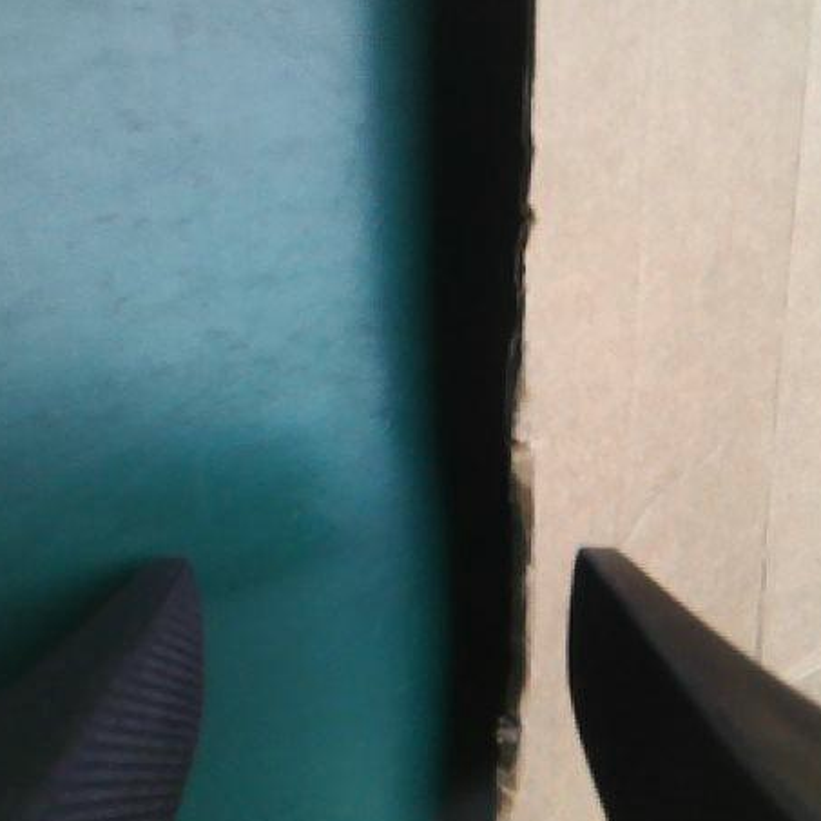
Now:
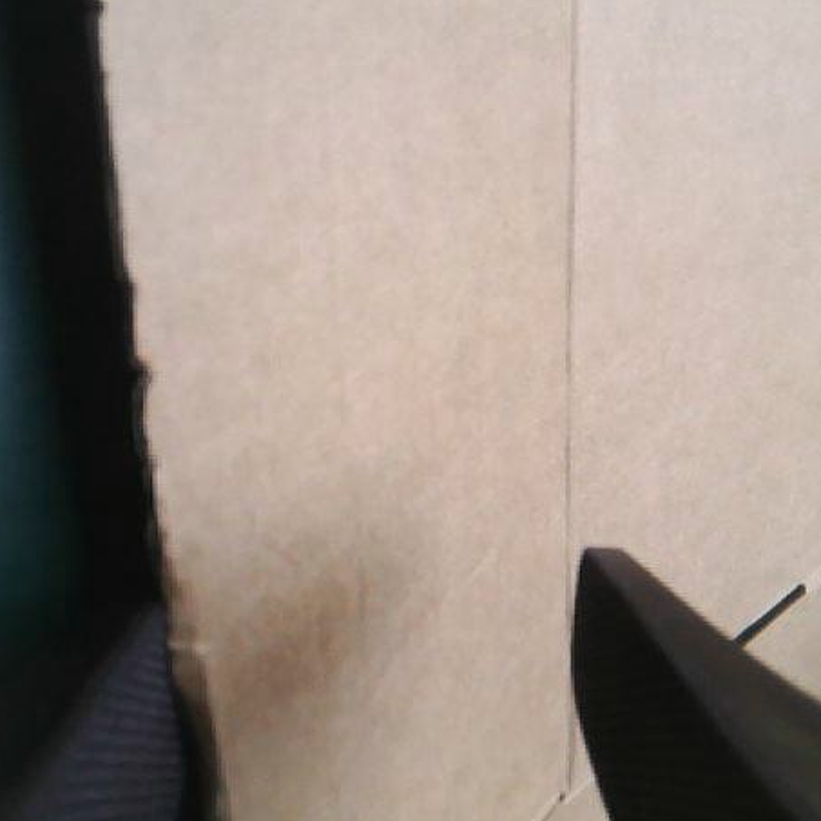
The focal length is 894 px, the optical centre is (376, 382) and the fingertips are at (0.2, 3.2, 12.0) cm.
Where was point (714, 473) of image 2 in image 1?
out of view
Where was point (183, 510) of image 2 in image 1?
[538, 331]
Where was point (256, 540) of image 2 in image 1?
[574, 372]
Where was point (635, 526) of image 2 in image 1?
out of view
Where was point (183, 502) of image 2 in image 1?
[539, 325]
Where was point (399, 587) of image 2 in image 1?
[654, 451]
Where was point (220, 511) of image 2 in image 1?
[557, 340]
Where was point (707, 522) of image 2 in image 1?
out of view
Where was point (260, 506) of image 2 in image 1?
[579, 346]
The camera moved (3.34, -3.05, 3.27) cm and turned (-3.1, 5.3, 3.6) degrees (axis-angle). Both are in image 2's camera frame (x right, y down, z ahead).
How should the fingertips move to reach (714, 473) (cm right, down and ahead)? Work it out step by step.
Same point in image 1: out of view, so can't triangulate
Depth by eye ≈ 21.9 cm
Right of the camera = (x - centre x) × depth / focal length = (714 - 376) × 21.9 / 894 = 8.3 cm
Down from the camera = (y - centre y) × depth / focal length = (473 - 382) × 21.9 / 894 = 2.2 cm
From the fingertips = (right, down, depth) - fingertips = (8.3, 2.2, 21.9) - (0.2, 3.2, 12.0) = (8.1, -1.0, 9.9) cm
Would closing now pinch that exact spot? no
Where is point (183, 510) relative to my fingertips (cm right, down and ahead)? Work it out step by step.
Same point in image 1: (538, 331)
Lens distortion: small
Without the rotation = (538, 331) rotated by (3.1, -5.3, -3.6) degrees = (449, 276)
Parallax in x = 449 - 183 = 266 px
Pixels from centre = 449 - 376 = 73 px
Depth = (focal length × move right - pixels from centre × move ahead) / parallax = (894 × 3.34 - 73 × 3.27) / 266 = (2985.96 - 238.71) / 266 = 2747.25 / 266 = 10.3 cm
Right of the camera = (x - centre x) × depth / focal length = (183 - 376) × 10.3 / 894 = -2.2 cm
Down from the camera = (y - centre y) × depth / focal length = (510 - 382) × 10.3 / 894 = 1.5 cm
From the fingertips = (right, down, depth) - fingertips = (-2.2, 1.5, 10.3) - (0.2, 3.2, 12.0) = (-2.4, -1.7, -1.7) cm
Would closing now pinch that exact spot? no
